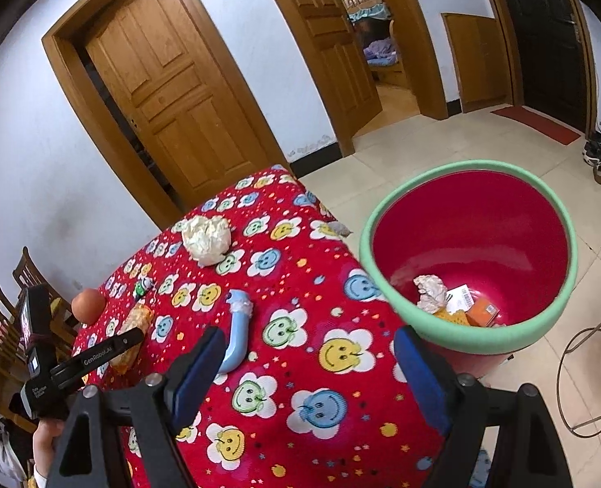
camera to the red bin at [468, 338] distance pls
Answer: 139mm
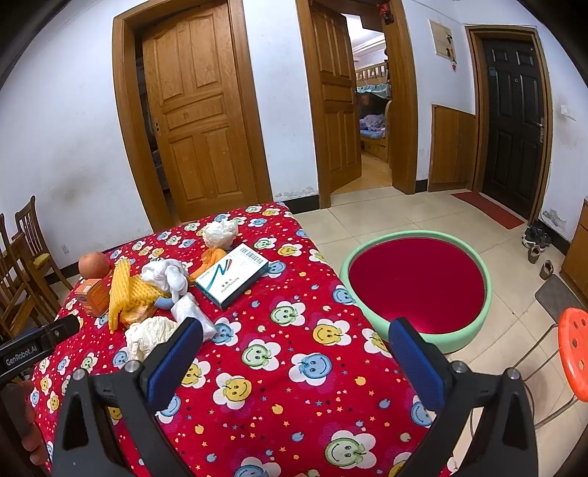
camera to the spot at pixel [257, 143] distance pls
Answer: 1378mm
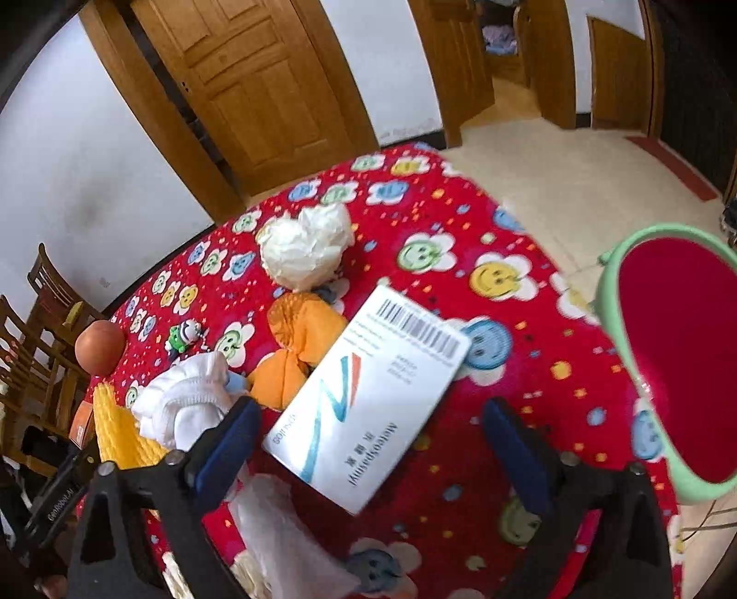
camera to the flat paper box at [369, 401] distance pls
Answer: 107mm
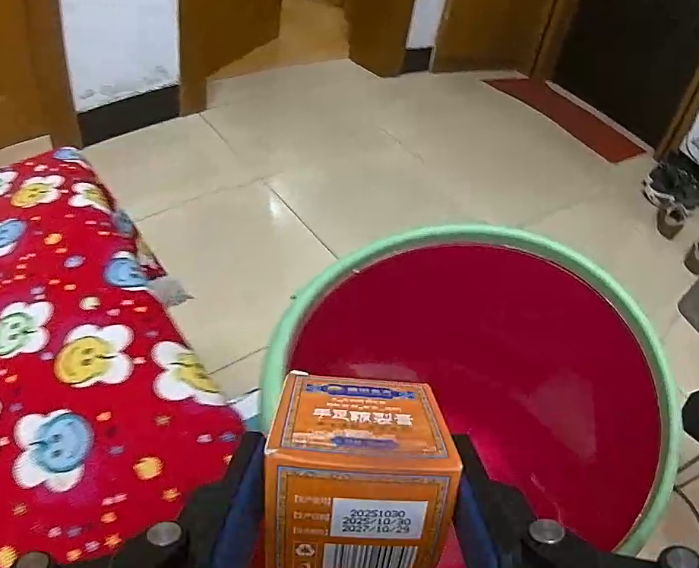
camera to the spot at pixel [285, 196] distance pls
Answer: 1212mm
